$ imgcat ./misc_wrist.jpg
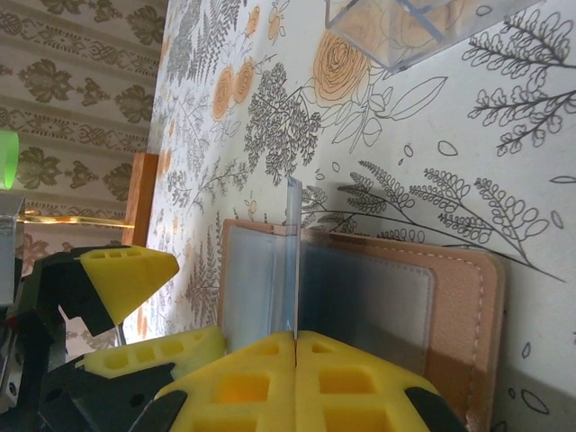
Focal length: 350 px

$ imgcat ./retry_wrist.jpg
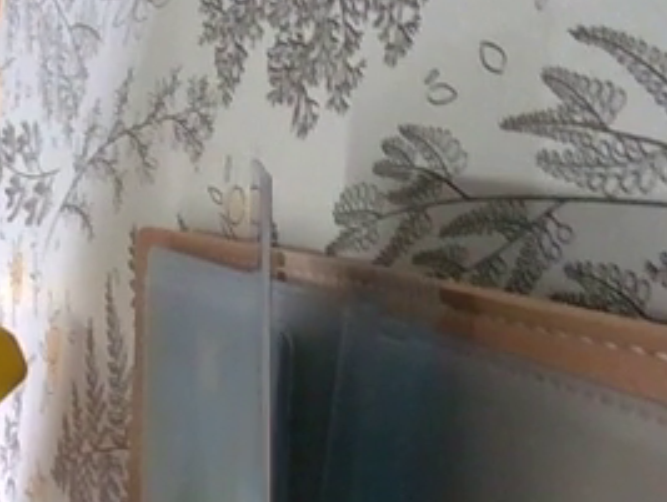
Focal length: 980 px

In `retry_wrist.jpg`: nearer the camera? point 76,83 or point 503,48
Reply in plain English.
Pretty sure it's point 503,48.
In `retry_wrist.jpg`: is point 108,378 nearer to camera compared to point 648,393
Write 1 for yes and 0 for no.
0
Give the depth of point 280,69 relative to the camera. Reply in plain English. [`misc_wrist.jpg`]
It's roughly 18.5 centimeters from the lens.
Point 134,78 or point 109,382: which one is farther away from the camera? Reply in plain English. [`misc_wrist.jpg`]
Point 134,78 lies farther out.
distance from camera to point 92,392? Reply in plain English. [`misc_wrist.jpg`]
About 13.2 centimeters.
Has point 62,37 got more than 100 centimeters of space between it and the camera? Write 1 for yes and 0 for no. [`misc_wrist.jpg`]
0
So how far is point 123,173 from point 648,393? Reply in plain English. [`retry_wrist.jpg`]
Estimated: 17.1 centimeters.
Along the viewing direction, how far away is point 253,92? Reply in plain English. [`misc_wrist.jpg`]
Maybe 21.3 centimeters.
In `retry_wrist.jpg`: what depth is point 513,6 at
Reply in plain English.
It's 11.7 centimeters away.
